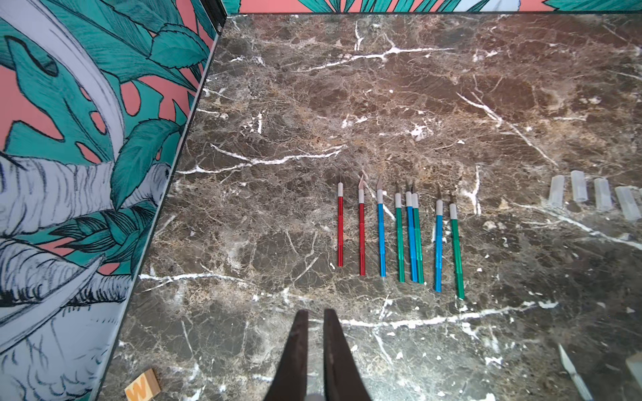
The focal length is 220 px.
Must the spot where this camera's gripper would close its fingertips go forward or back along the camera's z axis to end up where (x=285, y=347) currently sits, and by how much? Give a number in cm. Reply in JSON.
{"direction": "back", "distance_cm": 2.2}

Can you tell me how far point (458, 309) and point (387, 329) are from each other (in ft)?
0.305

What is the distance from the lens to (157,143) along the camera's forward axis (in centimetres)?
40.9

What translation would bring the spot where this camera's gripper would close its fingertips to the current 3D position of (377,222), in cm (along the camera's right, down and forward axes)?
(9.0, -1.4, 23.0)

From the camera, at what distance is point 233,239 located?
342mm

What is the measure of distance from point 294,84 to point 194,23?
265mm

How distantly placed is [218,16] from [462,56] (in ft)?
1.688

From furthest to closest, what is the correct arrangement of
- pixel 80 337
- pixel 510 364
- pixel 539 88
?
pixel 539 88 → pixel 80 337 → pixel 510 364

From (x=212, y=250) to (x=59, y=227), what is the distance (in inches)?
7.09

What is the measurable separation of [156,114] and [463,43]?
22.03 inches

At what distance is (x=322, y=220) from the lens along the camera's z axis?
336mm

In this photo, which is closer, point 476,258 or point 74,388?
point 476,258

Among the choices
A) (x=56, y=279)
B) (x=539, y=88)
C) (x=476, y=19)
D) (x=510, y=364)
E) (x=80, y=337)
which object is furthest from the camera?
(x=476, y=19)

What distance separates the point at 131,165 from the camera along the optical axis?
36.4cm

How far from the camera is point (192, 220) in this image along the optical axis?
0.359 meters

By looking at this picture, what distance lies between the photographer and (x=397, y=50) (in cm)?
41.4

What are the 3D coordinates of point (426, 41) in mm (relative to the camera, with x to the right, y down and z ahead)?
(204, -263, 413)

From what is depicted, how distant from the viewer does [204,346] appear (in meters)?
0.302

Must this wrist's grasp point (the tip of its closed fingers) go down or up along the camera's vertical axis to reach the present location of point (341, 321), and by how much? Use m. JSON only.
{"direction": "down", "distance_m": 0.104}

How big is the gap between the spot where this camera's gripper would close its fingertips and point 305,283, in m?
0.226

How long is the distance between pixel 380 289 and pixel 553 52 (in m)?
0.467

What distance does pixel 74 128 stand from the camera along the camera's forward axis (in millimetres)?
284

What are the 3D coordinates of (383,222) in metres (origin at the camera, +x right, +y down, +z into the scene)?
(0.098, 0.037, 0.324)

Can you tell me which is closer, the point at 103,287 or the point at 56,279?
the point at 56,279

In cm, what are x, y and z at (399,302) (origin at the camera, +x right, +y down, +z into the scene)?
(10.9, 13.1, 29.2)

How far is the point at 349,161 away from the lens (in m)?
0.359

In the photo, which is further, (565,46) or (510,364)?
(565,46)
